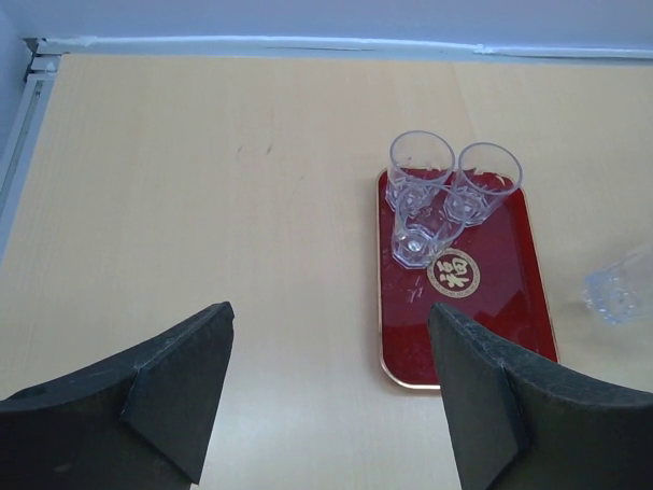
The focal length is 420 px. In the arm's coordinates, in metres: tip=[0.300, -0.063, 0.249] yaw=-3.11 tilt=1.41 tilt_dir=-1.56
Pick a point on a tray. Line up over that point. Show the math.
Tray: pixel (496, 308)
Spot straight below the gripper: (315, 422)
Gap right in the image ≈ 0.174 m
Gap up in the image ≈ 0.107 m
Image right, in the arm's axes = (cos(yaw), sin(yaw)) = (cos(-3.11), sin(-3.11)) = (-1.000, -0.032)
Image up, in the arm's axes = (-sin(yaw), cos(yaw)) = (0.032, -1.000)
Move = gap right × image right + gap up × image up = 0.174 × (-1.000, -0.032) + 0.107 × (0.032, -1.000) = (-0.171, -0.113) m
New position = tip + move = (0.300, -0.063) + (-0.171, -0.113) = (0.129, -0.176) m
Length of the move = √((-0.171)² + (-0.113)²) = 0.205 m
Lined up before the move (within 0.02 m)? 0.205 ≥ 0.02, so no
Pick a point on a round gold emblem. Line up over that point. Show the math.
Round gold emblem: pixel (453, 271)
Spot straight below the gripper: (315, 422)
Gap right in the image ≈ 0.136 m
Gap up in the image ≈ 0.145 m
Image right, in the arm's axes = (cos(yaw), sin(yaw)) = (cos(-3.11), sin(-3.11)) = (-1.000, -0.032)
Image up, in the arm's axes = (-sin(yaw), cos(yaw)) = (0.032, -1.000)
Move = gap right × image right + gap up × image up = 0.136 × (-1.000, -0.032) + 0.145 × (0.032, -1.000) = (-0.131, -0.149) m
New position = tip + move = (0.300, -0.063) + (-0.131, -0.149) = (0.169, -0.212) m
Length of the move = √((-0.131)² + (-0.149)²) = 0.198 m
Lined up before the move (within 0.02 m)? 0.198 ≥ 0.02, so no
